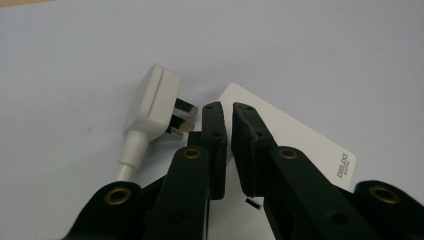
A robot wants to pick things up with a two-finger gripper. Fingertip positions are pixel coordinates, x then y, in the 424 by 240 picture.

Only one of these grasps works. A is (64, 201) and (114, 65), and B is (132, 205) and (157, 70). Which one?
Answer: B

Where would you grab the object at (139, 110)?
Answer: [[114, 115], [186, 147]]

